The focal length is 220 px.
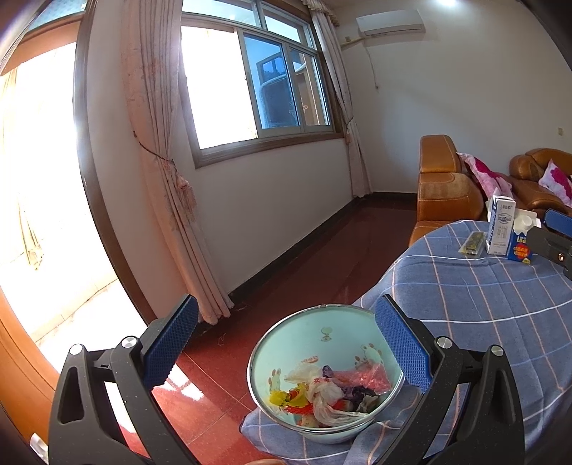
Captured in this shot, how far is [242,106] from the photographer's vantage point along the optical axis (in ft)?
4.230

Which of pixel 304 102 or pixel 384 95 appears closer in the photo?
pixel 304 102

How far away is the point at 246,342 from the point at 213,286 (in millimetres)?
355

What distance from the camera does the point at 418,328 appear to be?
0.076 metres

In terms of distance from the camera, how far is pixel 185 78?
849 mm

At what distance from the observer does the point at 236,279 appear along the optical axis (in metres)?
1.339

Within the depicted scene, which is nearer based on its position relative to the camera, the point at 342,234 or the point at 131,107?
the point at 131,107

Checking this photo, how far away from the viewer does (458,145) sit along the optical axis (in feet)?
5.844

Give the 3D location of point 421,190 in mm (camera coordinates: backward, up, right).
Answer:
(-1076, 259, 775)

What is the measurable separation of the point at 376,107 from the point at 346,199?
1.227 m

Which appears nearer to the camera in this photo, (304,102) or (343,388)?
(343,388)

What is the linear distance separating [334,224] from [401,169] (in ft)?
3.675

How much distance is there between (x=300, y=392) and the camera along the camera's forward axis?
300 millimetres

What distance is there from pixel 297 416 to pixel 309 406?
0.039 metres

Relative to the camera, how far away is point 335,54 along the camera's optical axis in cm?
185.1

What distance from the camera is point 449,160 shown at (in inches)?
42.59

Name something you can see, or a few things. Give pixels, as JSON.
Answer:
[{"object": "bowl", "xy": [324, 372]}]

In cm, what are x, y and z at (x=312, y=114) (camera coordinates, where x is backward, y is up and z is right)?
(-199.8, 123.1, 27.1)
